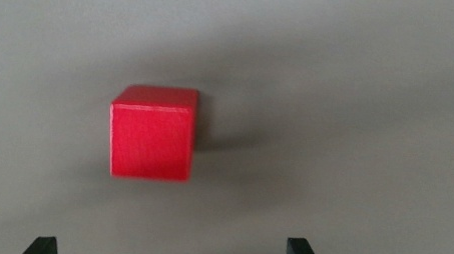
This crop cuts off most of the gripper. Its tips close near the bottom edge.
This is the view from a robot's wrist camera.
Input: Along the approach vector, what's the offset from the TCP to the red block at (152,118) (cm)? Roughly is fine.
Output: around 7 cm
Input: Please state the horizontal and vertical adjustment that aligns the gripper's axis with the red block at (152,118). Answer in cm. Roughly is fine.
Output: left 2 cm and up 5 cm
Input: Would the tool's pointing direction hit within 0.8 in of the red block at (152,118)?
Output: no
